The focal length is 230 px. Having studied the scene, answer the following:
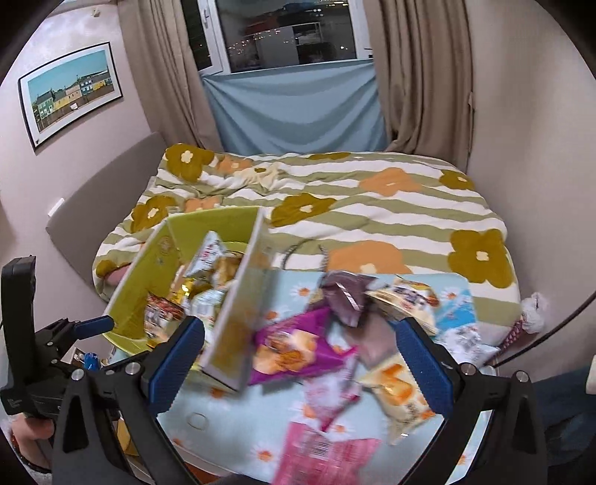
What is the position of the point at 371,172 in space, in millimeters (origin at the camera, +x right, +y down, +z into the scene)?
(343, -380, 982)

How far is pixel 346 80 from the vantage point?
3.565 feet

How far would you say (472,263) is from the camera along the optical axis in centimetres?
57.1

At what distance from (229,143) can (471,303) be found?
170.0cm

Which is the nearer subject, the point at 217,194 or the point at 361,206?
the point at 361,206

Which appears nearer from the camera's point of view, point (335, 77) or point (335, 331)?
point (335, 331)

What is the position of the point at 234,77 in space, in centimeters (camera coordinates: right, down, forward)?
(-42.1, -117.1, 113.7)

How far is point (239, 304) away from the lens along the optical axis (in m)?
0.300

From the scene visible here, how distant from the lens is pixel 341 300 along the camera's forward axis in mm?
317

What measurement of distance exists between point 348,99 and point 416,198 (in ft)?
2.775

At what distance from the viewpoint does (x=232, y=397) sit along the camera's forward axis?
29.7 centimetres

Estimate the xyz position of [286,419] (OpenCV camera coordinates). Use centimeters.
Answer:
(-1.6, 23.5, 26.6)

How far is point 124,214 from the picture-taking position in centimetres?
104.2

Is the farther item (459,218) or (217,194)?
(217,194)

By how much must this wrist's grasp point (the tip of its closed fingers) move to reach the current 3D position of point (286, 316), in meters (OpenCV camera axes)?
(-0.021, 0.071, 0.257)

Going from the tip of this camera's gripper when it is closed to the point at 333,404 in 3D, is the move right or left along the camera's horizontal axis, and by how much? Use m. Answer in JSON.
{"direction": "right", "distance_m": 0.043}

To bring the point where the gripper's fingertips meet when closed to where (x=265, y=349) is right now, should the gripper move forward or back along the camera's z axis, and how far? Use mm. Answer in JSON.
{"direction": "forward", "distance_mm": 157}

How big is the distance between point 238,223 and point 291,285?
0.161 meters

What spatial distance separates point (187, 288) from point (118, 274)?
645 mm

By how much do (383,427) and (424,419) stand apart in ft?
0.195

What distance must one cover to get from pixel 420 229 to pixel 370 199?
23.7cm

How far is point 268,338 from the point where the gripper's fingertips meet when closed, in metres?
0.177

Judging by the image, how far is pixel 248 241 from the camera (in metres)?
0.466

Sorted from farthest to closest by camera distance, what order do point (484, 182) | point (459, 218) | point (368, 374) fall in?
point (484, 182) → point (459, 218) → point (368, 374)

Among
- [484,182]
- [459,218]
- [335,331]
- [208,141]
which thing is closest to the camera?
[335,331]

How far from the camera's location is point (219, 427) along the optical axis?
263 mm

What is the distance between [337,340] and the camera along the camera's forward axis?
1.119 ft
